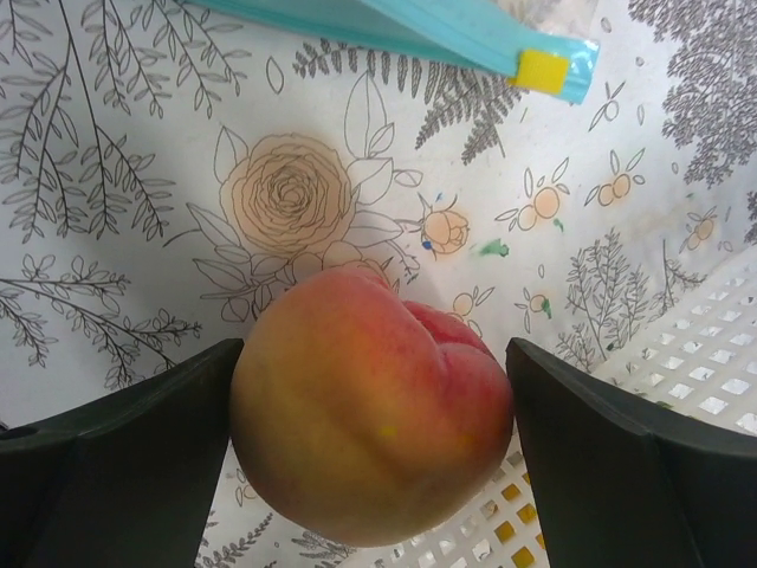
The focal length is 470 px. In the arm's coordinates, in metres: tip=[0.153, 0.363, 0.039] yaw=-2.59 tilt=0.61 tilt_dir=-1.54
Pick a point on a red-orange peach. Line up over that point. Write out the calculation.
Red-orange peach: pixel (371, 402)
Where the gripper would land: (374, 348)
Gap right in the image ≈ -0.015 m
Gap up in the image ≈ 0.012 m, after correcting for the viewing angle (in raw pixels, the point is below the landing spot)
Image right, in the arm's axes = (cos(yaw), sin(yaw)) = (cos(-2.59), sin(-2.59)) = (-0.852, -0.524)
Image up, in the arm's axes = (-sin(yaw), cos(yaw)) = (0.524, -0.852)
Move = gap right × image right + gap up × image up = -0.015 × (-0.852, -0.524) + 0.012 × (0.524, -0.852) = (0.019, -0.002) m
New position = tip + move = (0.153, 0.363) + (0.019, -0.002) = (0.172, 0.361) m
Distance to move = √(0.019² + (-0.002)²) = 0.019 m
Lined up before moving (within 0.02 m)? 0.019 < 0.02, so yes
